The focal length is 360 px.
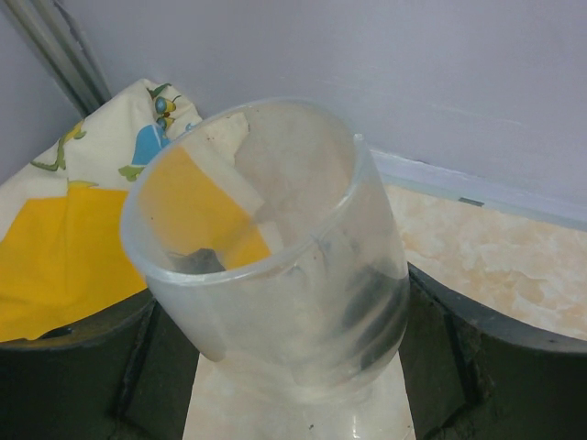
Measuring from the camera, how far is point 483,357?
70 mm

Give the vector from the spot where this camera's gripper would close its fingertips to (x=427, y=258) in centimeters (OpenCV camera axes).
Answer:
(12.9, 1.8, 20.9)

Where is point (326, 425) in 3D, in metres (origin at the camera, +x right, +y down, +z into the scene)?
(0.023, 0.169, 0.292)

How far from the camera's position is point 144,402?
0.086 m

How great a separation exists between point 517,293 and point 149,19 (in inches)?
17.35

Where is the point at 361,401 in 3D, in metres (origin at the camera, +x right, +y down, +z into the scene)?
(0.054, 0.152, 0.301)

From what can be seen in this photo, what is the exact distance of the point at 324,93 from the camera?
357 mm

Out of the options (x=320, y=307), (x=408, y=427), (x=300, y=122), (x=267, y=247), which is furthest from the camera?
(x=408, y=427)

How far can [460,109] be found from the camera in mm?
327

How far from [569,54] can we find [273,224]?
0.266 m

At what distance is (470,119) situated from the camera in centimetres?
33.4

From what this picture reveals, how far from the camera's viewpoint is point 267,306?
0.082m

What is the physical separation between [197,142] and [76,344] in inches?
2.99

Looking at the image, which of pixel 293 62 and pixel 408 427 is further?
pixel 293 62

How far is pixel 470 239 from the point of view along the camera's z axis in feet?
1.208

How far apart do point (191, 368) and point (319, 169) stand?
8.2 centimetres

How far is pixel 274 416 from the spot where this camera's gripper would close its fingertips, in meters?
0.205

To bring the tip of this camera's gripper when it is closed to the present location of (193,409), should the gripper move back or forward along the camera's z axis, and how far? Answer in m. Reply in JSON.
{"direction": "forward", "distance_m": 0.147}

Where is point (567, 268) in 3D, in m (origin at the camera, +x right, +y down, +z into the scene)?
(0.271, 0.048, 0.356)

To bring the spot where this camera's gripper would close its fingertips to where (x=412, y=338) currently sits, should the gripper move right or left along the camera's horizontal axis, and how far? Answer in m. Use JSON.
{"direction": "right", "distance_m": 0.036}

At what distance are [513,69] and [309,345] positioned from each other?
0.292 metres

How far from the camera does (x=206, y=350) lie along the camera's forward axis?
0.321ft

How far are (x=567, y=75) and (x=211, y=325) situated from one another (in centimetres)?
32.4

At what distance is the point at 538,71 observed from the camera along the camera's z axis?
275mm

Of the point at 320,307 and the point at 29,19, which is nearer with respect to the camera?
the point at 320,307

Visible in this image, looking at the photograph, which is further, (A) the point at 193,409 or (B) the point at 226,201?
(A) the point at 193,409

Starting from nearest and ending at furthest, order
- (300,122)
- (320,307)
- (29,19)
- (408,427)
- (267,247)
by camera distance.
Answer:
(320,307) < (300,122) < (267,247) < (408,427) < (29,19)
